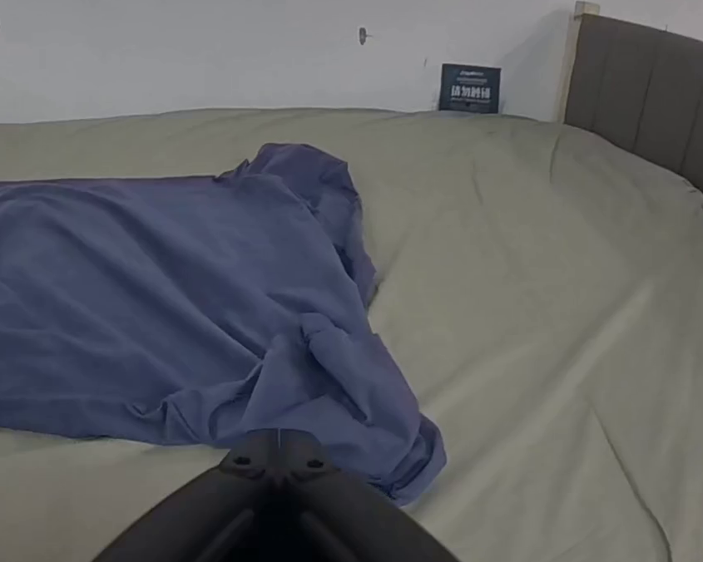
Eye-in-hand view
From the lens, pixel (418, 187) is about 28.1 in away.
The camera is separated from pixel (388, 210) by 25.3 in.
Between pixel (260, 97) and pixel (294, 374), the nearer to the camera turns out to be pixel (294, 374).
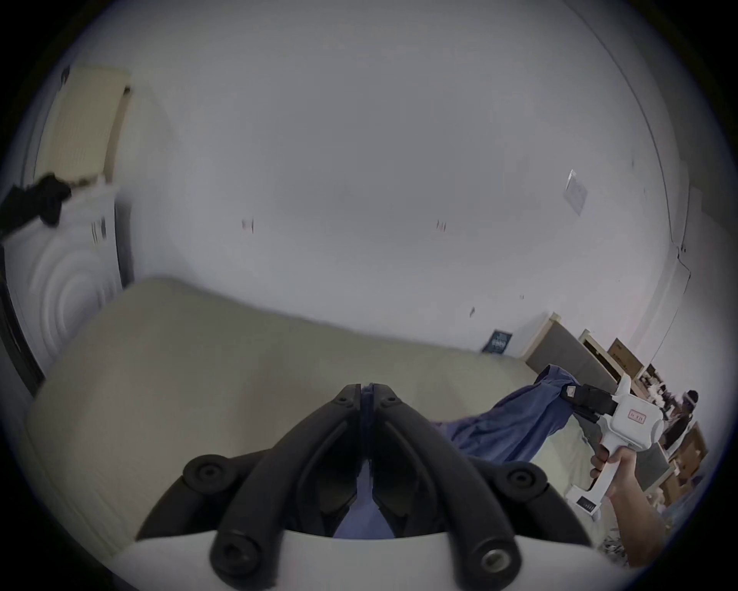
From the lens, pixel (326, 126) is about 19.9 in away.
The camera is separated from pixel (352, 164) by 22.6 in.
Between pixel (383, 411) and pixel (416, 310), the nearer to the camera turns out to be pixel (383, 411).
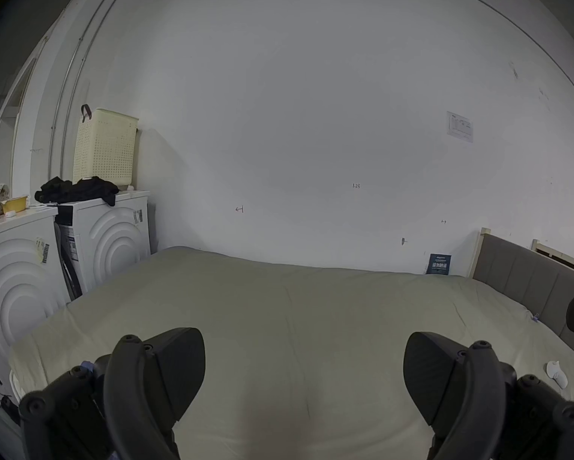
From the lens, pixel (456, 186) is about 40.4 in away.
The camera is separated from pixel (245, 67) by 41.2 in.
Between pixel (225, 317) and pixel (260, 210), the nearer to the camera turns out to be pixel (225, 317).
